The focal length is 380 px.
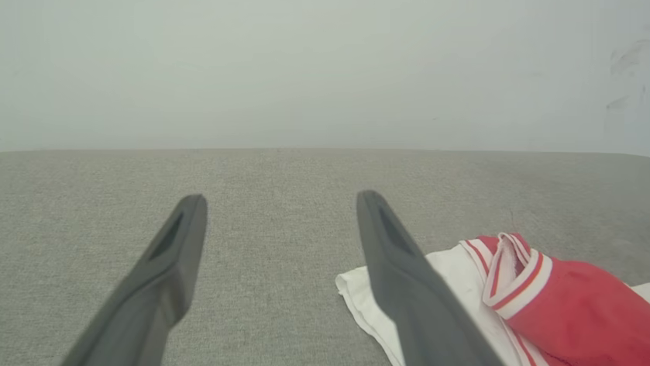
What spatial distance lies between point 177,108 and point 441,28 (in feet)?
1.487

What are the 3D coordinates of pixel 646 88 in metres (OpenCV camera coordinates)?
(0.637, -0.189, 0.764)

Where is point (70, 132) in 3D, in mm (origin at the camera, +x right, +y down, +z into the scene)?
(-424, -83, 598)

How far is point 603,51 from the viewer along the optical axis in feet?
2.304

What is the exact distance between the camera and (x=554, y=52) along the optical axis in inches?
26.95

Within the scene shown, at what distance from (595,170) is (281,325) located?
0.491 m

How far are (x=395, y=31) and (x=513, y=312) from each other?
488mm

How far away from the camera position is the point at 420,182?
42.9 centimetres

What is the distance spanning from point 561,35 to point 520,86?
105mm

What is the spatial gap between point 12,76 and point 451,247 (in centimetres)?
65.8

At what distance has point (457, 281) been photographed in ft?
0.968

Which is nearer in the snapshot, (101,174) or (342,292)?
(342,292)

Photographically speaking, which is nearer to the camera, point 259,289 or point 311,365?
point 311,365

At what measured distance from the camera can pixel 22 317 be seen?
22.9cm

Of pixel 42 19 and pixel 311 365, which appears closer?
pixel 311 365

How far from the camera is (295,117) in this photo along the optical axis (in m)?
0.656

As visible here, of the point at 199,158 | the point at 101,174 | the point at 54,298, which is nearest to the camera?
the point at 54,298

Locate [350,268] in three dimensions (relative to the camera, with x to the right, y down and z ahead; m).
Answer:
(0.019, 0.067, 0.298)

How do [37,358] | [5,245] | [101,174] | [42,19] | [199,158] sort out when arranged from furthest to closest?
[42,19]
[199,158]
[101,174]
[5,245]
[37,358]

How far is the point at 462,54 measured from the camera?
2.148 ft

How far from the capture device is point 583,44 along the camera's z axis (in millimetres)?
688

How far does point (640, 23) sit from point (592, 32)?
10.0cm

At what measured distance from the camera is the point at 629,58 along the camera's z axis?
2.363 ft
